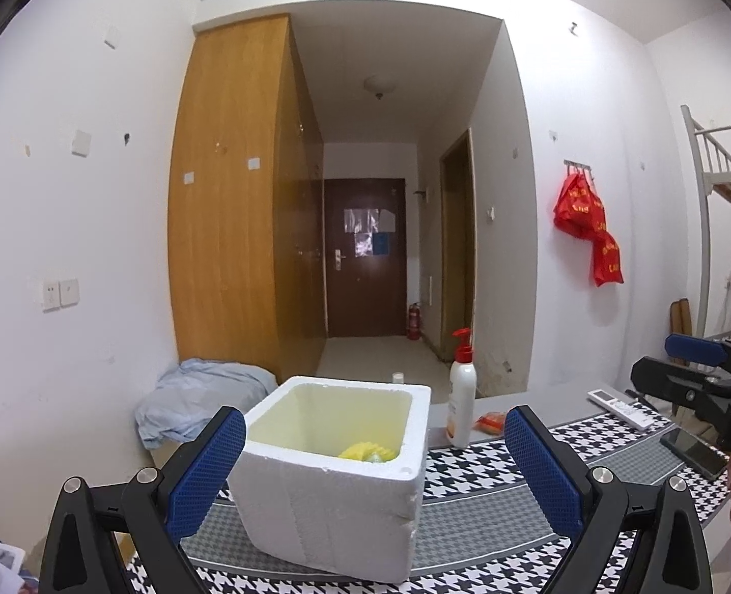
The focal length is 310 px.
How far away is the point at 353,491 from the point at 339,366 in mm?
2881

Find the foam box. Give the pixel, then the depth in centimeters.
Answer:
(331, 477), 20.4 centimeters

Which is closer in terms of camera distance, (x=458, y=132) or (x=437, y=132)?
(x=458, y=132)

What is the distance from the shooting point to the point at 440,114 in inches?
106.82

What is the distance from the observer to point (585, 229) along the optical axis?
1269mm

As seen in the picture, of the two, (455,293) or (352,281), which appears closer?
(455,293)

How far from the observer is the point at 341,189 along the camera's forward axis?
384.7 centimetres

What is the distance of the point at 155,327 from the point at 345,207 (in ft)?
9.87

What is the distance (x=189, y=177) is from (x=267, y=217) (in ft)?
1.66

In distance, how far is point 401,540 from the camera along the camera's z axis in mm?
202

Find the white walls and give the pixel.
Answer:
(92, 217)

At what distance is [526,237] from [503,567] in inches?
60.89

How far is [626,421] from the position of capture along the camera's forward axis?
0.42m

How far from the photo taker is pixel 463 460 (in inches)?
16.84

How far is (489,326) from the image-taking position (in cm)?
194.3

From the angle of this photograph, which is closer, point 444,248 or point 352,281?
point 444,248

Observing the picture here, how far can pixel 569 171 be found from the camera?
1.31m

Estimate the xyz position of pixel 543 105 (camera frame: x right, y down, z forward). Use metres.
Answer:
(0.940, -1.052, 1.255)

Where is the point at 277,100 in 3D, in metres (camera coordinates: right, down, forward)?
(-0.445, -0.998, 1.311)
